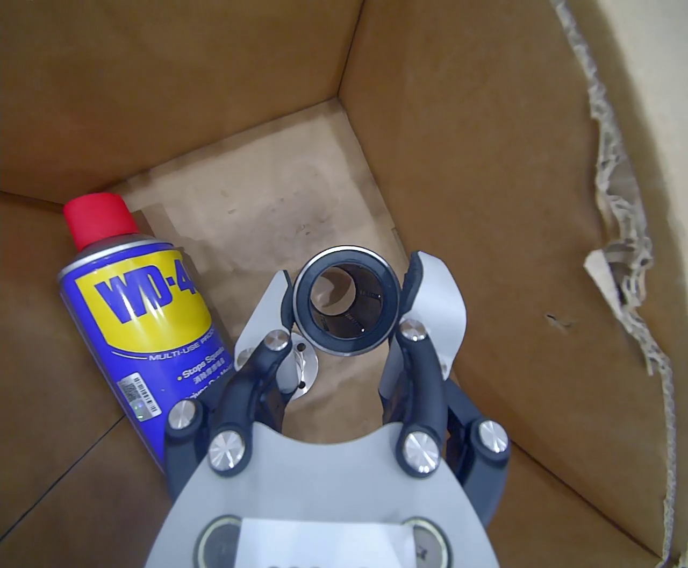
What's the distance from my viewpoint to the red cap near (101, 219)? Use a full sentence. From the lens, the red cap near (101, 219) is about 136 millimeters away.
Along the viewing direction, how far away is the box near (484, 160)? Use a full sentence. In camera coordinates, the box near (484, 160) has a depth of 102 millimeters.
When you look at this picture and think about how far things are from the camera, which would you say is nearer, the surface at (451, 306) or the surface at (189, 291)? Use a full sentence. Of the surface at (451, 306) and the surface at (189, 291), the one in front from the camera's view is the surface at (451, 306).
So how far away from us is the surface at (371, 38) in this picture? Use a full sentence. The surface at (371, 38) sits 128 millimeters from the camera.
